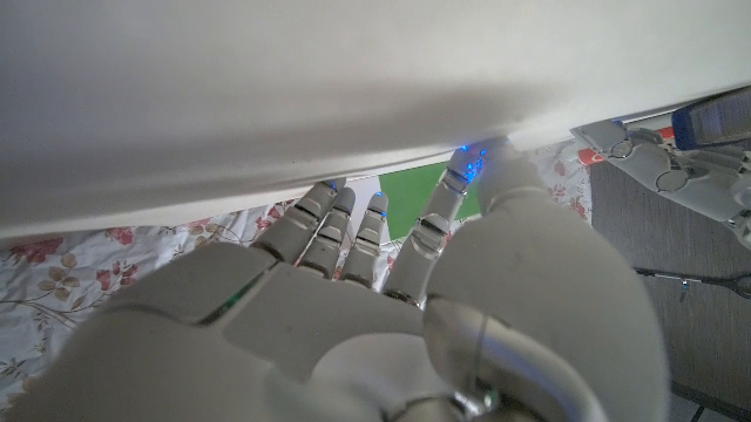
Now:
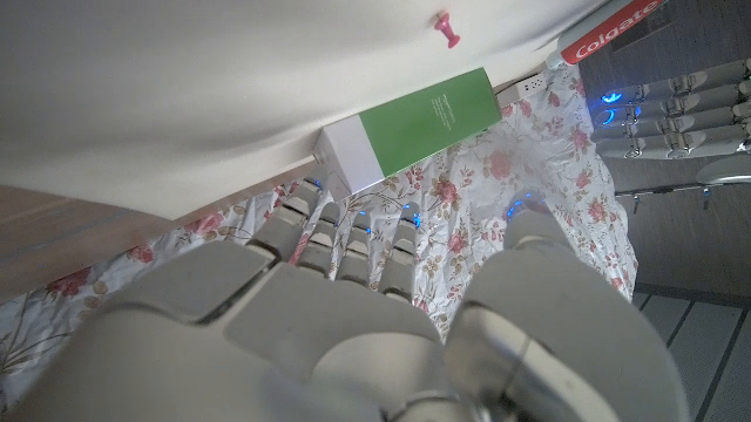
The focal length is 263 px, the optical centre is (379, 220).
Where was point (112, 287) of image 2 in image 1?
[82, 262]
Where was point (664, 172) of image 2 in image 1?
[649, 257]
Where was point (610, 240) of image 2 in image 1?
hidden
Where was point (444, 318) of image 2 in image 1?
hidden
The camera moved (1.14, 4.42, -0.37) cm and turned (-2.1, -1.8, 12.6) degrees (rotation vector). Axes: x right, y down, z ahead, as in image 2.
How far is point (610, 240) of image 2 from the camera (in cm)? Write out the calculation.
In image 1: hidden, so can't triangulate
Depth: about 97.8 cm
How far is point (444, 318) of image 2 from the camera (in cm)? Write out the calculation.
In image 1: hidden, so can't triangulate
Depth: about 68.5 cm
